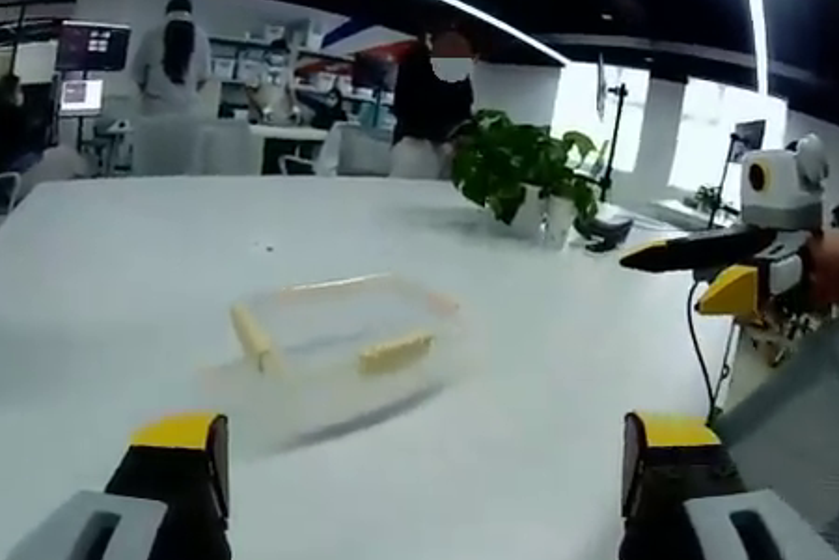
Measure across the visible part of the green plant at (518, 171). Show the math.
Physical size ~ 34.2 cm
Opposite edges: (454, 154), (595, 192)
Size in the image = sqrt((595 - 454)**2 + (192 - 154)**2) = 146 px
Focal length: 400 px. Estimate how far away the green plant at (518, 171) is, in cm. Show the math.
Distance from the camera = focal length * physical size / size in the image = 400 * 34.2 / 146 = 93.7 cm
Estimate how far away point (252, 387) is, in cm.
27.8
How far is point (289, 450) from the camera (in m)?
0.227
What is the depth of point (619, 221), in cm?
112.5
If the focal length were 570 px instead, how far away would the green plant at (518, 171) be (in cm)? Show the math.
Distance from the camera = focal length * physical size / size in the image = 570 * 34.2 / 146 = 133.5 cm
